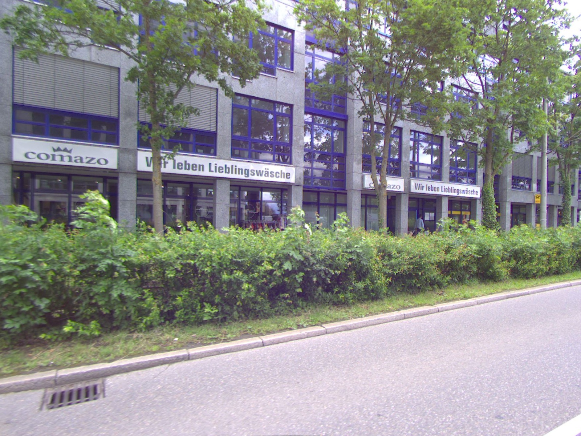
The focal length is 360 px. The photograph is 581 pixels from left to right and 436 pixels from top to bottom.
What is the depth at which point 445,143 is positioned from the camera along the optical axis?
23126 millimetres

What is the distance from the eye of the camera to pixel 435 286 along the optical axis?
7.53m

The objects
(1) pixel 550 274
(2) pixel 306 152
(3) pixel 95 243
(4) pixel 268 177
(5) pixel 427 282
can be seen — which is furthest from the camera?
(2) pixel 306 152

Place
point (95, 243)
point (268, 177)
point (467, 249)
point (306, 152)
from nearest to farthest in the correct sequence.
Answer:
point (95, 243)
point (467, 249)
point (268, 177)
point (306, 152)

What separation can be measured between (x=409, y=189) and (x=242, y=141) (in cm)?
1064

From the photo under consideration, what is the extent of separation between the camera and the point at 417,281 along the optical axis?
7.29 metres

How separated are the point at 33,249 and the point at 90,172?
37.9ft

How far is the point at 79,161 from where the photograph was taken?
40.9 feet

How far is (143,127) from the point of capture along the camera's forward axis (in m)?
9.66

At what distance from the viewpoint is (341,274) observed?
21.3 ft

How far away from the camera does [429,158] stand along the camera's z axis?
74.1ft

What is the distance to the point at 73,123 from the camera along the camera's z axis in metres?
12.8

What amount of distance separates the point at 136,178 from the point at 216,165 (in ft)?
12.9

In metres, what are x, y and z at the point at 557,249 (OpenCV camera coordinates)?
(7.66, 0.87, 10.20)

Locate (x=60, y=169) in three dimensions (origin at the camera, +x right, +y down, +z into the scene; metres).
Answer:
(-8.78, -1.76, 13.73)

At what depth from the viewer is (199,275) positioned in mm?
4967

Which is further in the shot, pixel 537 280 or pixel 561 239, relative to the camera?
pixel 561 239

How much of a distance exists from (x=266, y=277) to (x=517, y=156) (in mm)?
29410

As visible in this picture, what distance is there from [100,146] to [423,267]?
11689mm

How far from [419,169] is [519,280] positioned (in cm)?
1425

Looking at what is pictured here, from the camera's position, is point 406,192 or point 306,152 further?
point 406,192

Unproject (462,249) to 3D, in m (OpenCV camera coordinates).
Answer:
(3.83, 0.68, 7.91)
